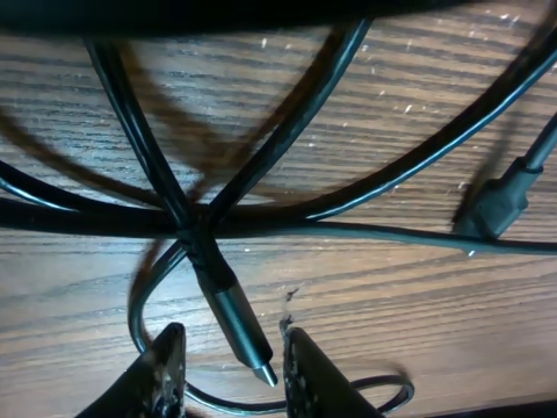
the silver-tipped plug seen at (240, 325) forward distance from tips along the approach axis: 0.4 in
